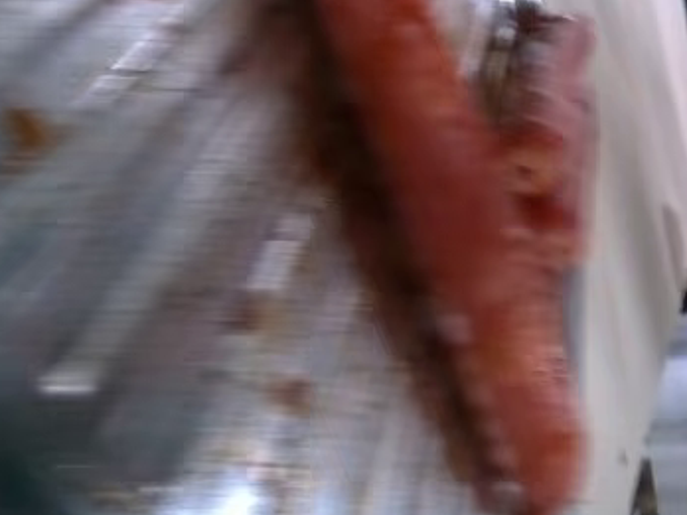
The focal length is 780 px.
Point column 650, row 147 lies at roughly 34.2 cm from the camera.
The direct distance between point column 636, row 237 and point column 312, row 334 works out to 22.4 cm.
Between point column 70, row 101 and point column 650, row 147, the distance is 31.7 cm.
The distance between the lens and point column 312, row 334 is 10.9 cm.
